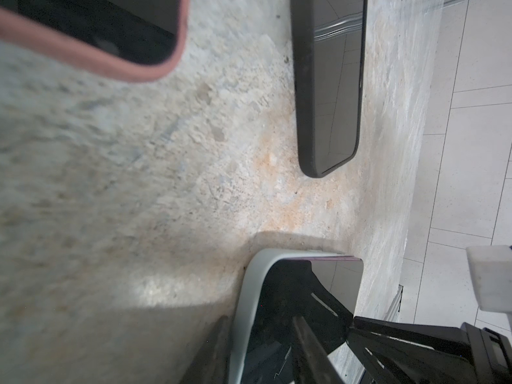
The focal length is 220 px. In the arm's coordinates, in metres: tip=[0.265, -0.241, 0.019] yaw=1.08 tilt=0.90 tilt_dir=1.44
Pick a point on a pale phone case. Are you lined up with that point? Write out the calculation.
Pale phone case: at (248, 291)
Spot straight below the gripper: (257, 326)
Error right in the image ≈ 0.001 m
Error up in the image ≈ 0.014 m
Image right, in the arm's axes = (cos(yaw), sin(yaw)) = (cos(1.08), sin(1.08)) = (0.471, 0.882)
Image up, in the arm's axes = (-sin(yaw), cos(yaw)) = (-0.882, 0.471)
Move = error right × image right + error up × image up = 0.001 × (0.471, 0.882) + 0.014 × (-0.882, 0.471) = (-0.012, 0.007) m
Goal = tip + move = (0.265, -0.241) + (-0.012, 0.007) = (0.253, -0.234) m
Distance to move = √((-0.012)² + 0.007²) = 0.014 m
Lined up (within 0.02 m)? 0.014 < 0.02, so yes
